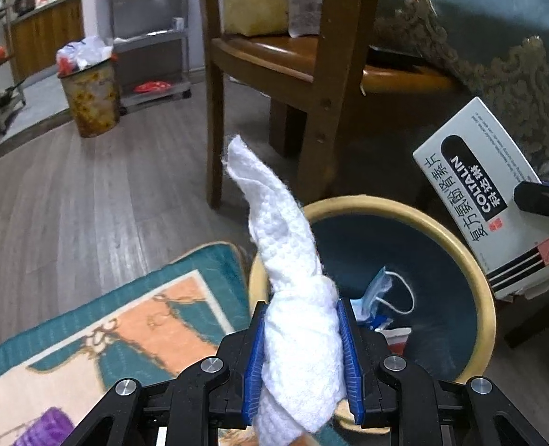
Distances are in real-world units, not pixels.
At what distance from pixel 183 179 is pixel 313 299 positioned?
0.74 meters

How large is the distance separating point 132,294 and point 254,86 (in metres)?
0.29

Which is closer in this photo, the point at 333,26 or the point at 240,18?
the point at 333,26

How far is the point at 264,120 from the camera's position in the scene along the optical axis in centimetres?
103.2

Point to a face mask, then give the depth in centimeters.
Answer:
(378, 293), 39.7 centimeters

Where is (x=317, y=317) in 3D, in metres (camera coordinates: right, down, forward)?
(0.015, 0.034, 0.101)

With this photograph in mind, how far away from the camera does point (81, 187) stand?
76.1 cm

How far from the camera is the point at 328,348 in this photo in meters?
0.09

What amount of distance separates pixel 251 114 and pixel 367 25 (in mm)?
927

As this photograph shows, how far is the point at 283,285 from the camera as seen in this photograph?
0.11 metres

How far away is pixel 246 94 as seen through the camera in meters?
1.21

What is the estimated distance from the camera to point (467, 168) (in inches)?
6.27

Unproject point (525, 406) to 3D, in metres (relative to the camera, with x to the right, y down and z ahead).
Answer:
(0.512, 0.381, 0.337)

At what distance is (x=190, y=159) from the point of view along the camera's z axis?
2.783ft

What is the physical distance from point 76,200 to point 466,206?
0.92 meters

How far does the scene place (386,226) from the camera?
0.35 m

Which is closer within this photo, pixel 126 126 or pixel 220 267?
pixel 220 267

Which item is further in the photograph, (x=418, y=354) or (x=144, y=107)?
(x=144, y=107)
